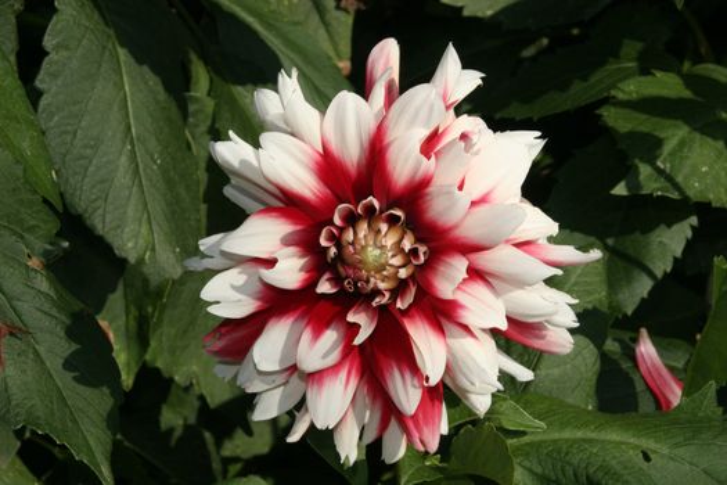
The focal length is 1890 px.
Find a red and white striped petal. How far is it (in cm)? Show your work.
Location: (395, 363)
Edge pixels: (380, 313), (411, 413)
Size in pixels = √((411 - 380)² + (413 - 313)²) = 105 px
True size ≈ 2.6 cm
Distance = focal length × true size / size in pixels = 1890 × 2.6 / 105 = 46.8 cm
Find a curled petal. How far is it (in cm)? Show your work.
Location: (657, 373)
Edge pixels: (639, 330), (673, 408)
Size in pixels = √((673 - 639)² + (408 - 330)²) = 85 px
True size ≈ 2.6 cm
Distance = focal length × true size / size in pixels = 1890 × 2.6 / 85 = 57.8 cm
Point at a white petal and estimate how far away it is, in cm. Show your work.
Location: (511, 265)
Edge pixels: (467, 255), (561, 273)
Size in pixels = √((561 - 467)² + (273 - 255)²) = 96 px
True size ≈ 2.4 cm
Distance = focal length × true size / size in pixels = 1890 × 2.4 / 96 = 47.2 cm
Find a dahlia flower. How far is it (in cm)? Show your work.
Location: (381, 259)
Edge pixels: (344, 459), (447, 47)
Size in pixels = √((447 - 344)² + (459 - 47)²) = 425 px
True size ≈ 10.6 cm
Distance = focal length × true size / size in pixels = 1890 × 10.6 / 425 = 47.1 cm
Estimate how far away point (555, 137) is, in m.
0.707
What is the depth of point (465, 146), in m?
0.471
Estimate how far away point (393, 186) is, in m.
0.472
